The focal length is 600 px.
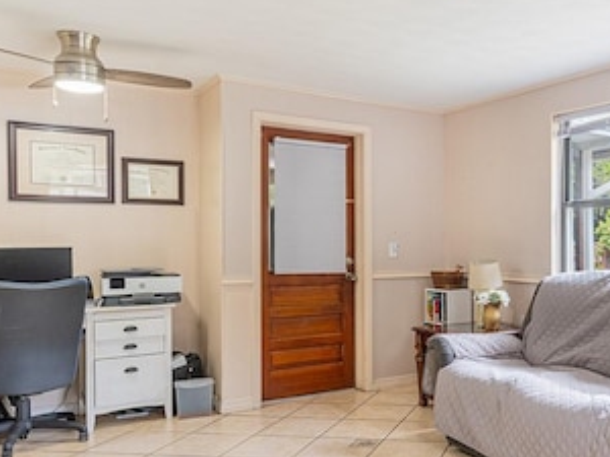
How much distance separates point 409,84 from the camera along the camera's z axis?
4.15 meters

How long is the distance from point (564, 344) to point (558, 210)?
1051 mm

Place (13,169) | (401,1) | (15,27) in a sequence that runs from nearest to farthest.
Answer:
(401,1)
(15,27)
(13,169)

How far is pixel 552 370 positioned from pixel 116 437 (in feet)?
8.44

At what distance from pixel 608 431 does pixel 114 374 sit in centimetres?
287

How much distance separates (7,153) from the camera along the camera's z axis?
13.3ft

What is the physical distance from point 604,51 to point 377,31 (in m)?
1.34

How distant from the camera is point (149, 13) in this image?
3041mm

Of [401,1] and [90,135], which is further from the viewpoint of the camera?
[90,135]

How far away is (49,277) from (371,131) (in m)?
2.46

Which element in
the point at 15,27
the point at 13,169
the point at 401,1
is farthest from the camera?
the point at 13,169

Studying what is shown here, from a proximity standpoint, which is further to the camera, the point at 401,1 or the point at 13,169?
the point at 13,169

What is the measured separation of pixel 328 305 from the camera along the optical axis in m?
4.58

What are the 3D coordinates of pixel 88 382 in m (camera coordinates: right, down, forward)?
(-1.28, 0.95, 3.76)

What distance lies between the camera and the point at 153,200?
4.45 metres

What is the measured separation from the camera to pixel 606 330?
3.03m

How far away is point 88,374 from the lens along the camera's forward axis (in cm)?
377

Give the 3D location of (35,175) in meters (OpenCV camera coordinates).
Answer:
(-1.69, -0.32, 4.12)

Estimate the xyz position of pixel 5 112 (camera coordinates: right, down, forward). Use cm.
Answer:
(-184, -71, 407)

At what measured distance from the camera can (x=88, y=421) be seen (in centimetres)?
373

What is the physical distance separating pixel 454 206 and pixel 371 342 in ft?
4.31

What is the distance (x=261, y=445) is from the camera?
3.41 meters

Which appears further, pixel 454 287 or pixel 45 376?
pixel 454 287
